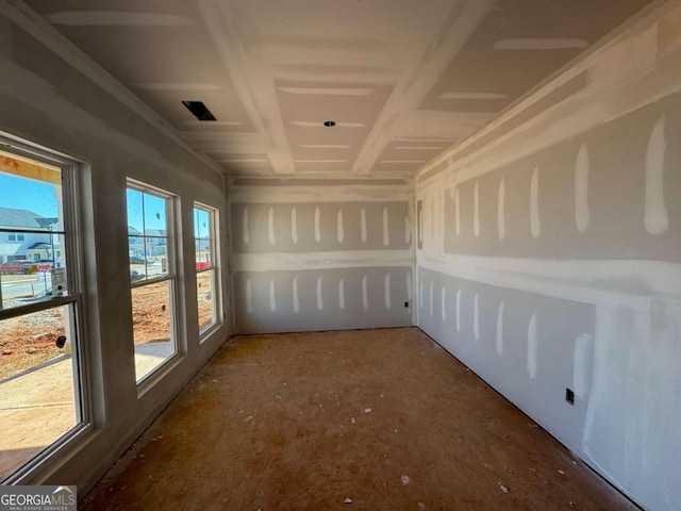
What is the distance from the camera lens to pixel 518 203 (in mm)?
2586

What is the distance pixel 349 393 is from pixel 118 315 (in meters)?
2.12

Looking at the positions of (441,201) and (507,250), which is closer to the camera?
(507,250)

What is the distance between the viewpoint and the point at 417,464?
6.62ft

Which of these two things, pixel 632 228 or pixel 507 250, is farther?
pixel 507 250

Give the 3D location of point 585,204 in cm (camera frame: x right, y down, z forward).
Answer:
(162, -33, 196)

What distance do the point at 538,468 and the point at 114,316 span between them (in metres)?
3.06

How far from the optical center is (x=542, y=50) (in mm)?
1762

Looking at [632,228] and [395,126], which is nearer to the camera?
[632,228]

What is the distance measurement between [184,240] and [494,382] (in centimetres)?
357

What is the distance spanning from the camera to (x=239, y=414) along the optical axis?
2.65m

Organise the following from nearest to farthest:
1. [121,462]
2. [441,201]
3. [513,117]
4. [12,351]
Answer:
1. [12,351]
2. [121,462]
3. [513,117]
4. [441,201]

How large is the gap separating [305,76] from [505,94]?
1.53m

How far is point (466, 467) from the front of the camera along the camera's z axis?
6.51 ft

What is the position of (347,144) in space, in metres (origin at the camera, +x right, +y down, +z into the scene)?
(0.08, -1.28, 3.43)

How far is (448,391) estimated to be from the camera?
3.00 metres

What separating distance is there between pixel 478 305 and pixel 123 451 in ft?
11.2

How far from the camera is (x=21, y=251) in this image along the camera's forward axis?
1556mm

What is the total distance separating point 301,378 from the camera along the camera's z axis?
3.34 metres

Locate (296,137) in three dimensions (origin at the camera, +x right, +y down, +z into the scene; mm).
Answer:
(-473, -1260, 3182)

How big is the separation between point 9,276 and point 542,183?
133 inches

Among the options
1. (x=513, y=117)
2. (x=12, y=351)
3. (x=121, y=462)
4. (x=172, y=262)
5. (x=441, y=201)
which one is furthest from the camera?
(x=441, y=201)

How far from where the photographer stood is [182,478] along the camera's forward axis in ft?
6.29
